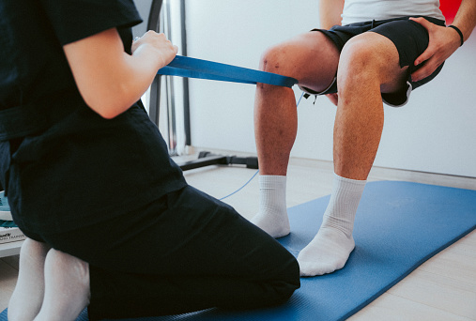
> Would you say the white sock at x=333, y=230 is wider than 0.58 ft?
No.
> How far is the white sock at x=333, y=230 from the black athletic shorts at x=402, y=41? (in feet) Leave out the unit.
1.5
